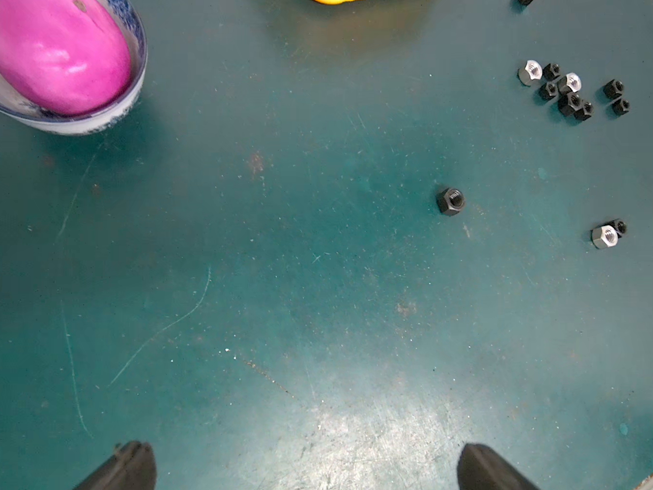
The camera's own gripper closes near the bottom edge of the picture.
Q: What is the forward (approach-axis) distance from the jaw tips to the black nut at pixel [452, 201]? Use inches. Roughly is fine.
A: approximately 11in
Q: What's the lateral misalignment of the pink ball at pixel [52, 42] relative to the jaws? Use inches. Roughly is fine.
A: left 6in
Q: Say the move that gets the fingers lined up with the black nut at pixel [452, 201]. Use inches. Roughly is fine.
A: right 6in and up 0in
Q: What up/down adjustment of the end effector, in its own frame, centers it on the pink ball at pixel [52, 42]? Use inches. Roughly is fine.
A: up 5in
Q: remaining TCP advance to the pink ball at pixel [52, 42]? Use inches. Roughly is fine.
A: approximately 7in
